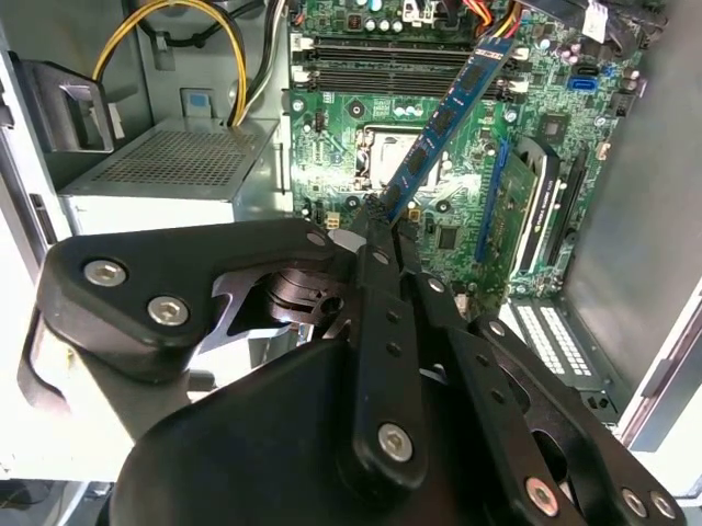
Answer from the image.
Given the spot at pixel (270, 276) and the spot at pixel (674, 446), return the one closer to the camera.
The spot at pixel (270, 276).

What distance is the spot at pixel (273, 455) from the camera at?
Roughly 6 cm.

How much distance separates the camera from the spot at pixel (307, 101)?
Roughly 32 cm.

